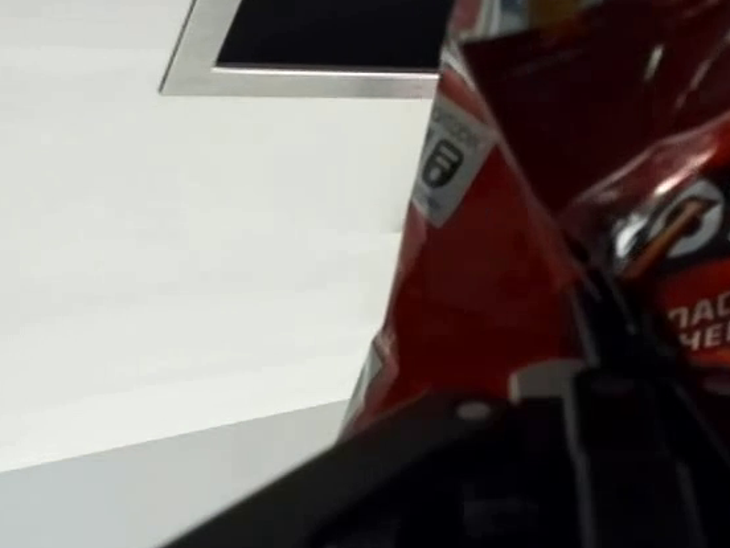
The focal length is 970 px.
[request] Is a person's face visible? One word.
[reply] No
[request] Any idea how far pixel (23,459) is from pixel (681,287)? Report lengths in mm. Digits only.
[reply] 588
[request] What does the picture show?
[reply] A close-up of a shiny red packet with printed labels near a dark gripper, against a white surface with a metal-framed dark opening or panel at the top.
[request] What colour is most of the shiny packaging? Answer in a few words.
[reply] Mostly red.
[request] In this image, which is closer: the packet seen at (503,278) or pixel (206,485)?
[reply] packet seen at (503,278)
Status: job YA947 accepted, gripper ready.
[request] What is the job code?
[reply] The job code is YA947.
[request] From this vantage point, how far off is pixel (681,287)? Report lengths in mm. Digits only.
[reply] 151
